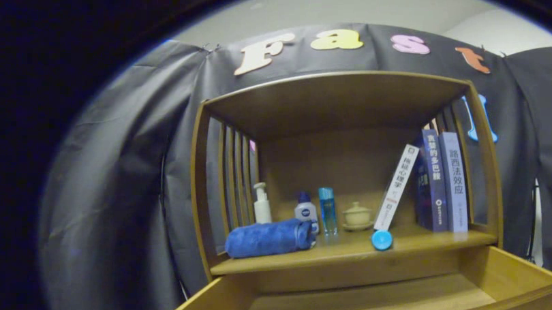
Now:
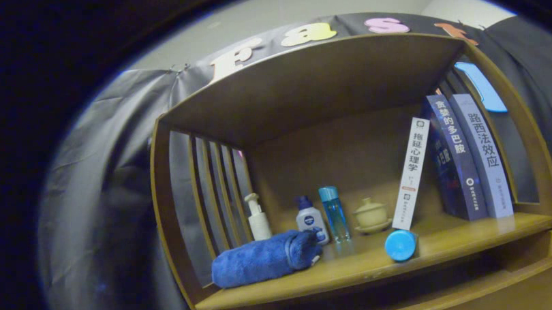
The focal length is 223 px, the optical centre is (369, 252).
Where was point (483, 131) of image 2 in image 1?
[457, 165]
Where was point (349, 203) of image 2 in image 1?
[341, 204]
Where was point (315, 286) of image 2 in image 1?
[319, 260]
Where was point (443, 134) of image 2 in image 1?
[427, 163]
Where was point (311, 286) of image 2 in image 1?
[315, 259]
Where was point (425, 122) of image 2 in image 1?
[415, 150]
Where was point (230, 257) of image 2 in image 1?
[246, 232]
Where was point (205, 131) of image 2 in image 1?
[234, 122]
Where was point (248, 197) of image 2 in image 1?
[257, 185]
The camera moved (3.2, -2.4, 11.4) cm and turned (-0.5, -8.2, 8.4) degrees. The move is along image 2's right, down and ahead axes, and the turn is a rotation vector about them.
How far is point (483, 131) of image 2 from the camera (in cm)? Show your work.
In image 1: (457, 165)
Lens distortion: too large to triangulate
Depth by eye: about 26.7 cm
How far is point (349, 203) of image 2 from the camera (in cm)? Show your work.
In image 1: (341, 204)
Lens distortion: too large to triangulate
Depth by eye: about 56.6 cm
